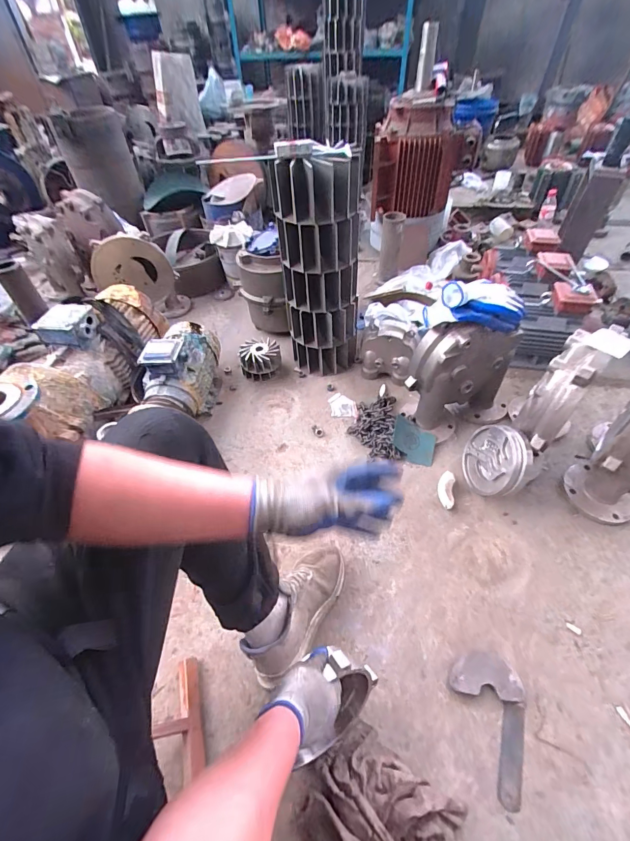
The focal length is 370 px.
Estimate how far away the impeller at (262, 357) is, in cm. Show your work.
Opposite edges: (239, 359), (281, 359)
Real span ≈ 14.9 cm
Span in pixels = 281 - 239 = 42 px
Distance from the camera = focal length * real span / span in pixels = 370 * 14.9 / 42 = 131.3 cm
